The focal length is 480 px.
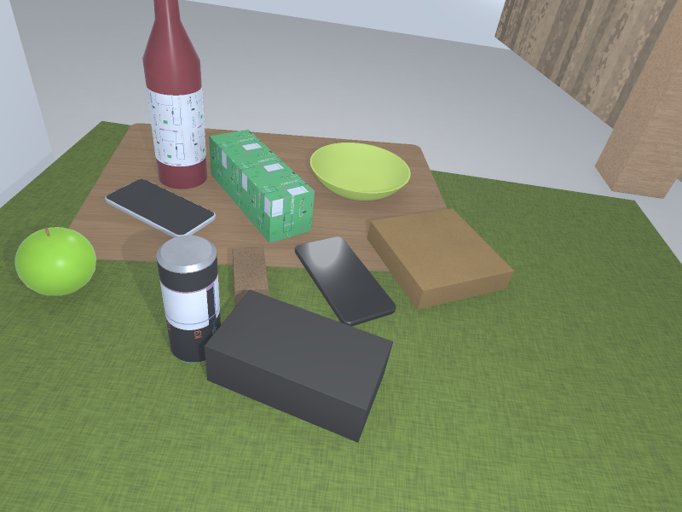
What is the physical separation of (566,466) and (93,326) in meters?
0.51

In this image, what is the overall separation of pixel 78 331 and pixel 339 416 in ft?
0.98

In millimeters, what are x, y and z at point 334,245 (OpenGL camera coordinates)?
(-9, 15, -677)

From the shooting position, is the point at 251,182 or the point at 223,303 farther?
the point at 251,182

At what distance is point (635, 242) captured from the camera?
2.604 feet

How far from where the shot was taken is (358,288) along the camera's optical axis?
614 mm

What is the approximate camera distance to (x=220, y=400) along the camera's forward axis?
476 millimetres

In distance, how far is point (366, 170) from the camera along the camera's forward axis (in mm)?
857

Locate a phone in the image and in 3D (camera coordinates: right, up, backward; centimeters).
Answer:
(160, 208), at (-26.0, 6.8, -69.5)

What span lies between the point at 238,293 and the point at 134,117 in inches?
94.85

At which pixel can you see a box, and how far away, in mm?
(437, 257), 641 mm

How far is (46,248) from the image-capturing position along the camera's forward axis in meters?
0.51

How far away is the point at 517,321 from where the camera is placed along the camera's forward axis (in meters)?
0.61

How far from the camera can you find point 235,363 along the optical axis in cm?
45.5

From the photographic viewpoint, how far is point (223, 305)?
1.884 ft

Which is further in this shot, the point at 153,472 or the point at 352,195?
the point at 352,195

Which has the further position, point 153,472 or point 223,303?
point 223,303

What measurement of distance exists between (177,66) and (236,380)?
426 mm

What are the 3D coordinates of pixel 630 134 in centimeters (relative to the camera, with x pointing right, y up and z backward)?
(150.7, 63.3, -250.5)
